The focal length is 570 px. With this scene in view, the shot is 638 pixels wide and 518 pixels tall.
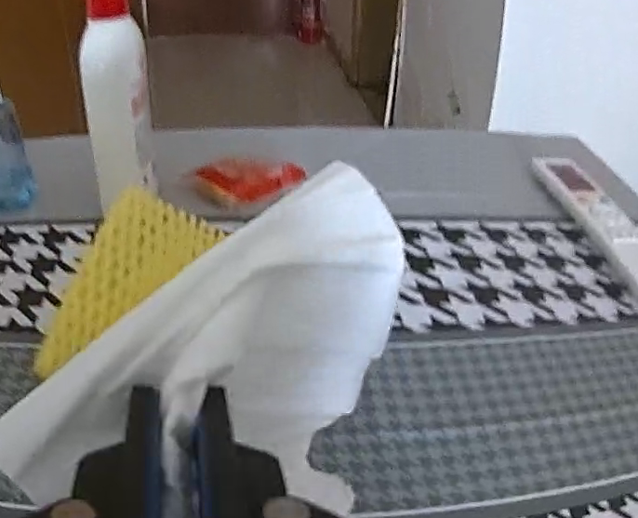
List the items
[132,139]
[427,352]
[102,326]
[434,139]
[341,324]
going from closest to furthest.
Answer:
[341,324] < [102,326] < [427,352] < [132,139] < [434,139]

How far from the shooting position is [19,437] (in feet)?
0.366

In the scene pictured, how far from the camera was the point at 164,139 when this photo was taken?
513 mm

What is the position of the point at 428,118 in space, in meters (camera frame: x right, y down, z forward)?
(0.378, -0.458, 1.845)

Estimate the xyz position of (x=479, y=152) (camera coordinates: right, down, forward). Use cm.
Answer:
(16.1, -10.2, 54.1)

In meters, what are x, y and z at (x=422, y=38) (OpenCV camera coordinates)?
(0.381, -0.732, 1.822)

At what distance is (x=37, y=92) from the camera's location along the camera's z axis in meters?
1.578

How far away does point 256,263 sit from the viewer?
0.125m

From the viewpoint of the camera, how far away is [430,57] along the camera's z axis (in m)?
1.772

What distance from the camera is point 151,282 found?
0.888ft

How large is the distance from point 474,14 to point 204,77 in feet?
6.189

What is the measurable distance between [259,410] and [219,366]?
22 millimetres

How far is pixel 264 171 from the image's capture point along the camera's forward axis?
418 mm

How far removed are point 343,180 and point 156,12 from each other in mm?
3868

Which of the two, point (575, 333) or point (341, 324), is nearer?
point (341, 324)

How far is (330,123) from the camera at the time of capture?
249.5 centimetres

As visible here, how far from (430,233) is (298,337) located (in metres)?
0.300

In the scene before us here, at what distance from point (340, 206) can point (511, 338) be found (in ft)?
0.758

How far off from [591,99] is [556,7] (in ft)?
0.912

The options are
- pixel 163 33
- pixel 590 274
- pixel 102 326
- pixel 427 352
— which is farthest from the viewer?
pixel 163 33

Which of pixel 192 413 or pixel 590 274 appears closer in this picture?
pixel 192 413

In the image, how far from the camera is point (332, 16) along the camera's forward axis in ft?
10.687

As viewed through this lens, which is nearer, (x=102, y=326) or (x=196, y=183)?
(x=102, y=326)
